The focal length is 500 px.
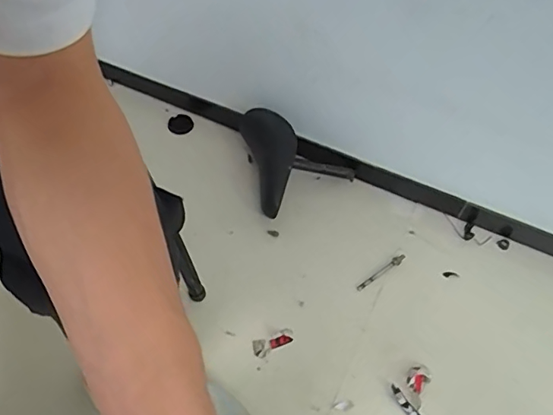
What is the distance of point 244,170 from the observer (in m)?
1.013

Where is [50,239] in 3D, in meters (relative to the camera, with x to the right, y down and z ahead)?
(-0.113, 0.016, 0.242)

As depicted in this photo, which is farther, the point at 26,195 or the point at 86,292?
the point at 26,195

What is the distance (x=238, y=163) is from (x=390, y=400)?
524 millimetres

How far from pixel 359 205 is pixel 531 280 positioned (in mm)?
330

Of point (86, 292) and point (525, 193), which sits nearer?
point (86, 292)

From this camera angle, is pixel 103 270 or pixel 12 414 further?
pixel 12 414

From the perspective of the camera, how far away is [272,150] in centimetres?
95.6

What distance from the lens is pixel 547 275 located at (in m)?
0.935

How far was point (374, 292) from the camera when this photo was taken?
2.860 ft

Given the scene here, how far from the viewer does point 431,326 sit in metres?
0.844

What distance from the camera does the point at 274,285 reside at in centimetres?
85.8

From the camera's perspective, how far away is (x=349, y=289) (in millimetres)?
872

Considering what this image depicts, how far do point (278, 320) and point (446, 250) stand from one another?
13.37 inches

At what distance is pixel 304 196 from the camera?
3.206 ft

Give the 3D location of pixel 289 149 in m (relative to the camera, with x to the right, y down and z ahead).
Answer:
(0.025, -0.110, 0.942)

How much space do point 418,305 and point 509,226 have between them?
24.4 cm

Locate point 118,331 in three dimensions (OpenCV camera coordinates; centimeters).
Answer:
(-7.0, 5.5, 21.6)

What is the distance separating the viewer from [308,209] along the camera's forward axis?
958mm

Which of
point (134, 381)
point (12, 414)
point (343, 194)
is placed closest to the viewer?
point (134, 381)

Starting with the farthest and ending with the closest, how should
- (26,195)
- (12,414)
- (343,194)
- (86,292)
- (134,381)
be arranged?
1. (343,194)
2. (12,414)
3. (26,195)
4. (86,292)
5. (134,381)

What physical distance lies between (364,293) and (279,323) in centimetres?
16.1

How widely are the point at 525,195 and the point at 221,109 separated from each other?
59.4 cm
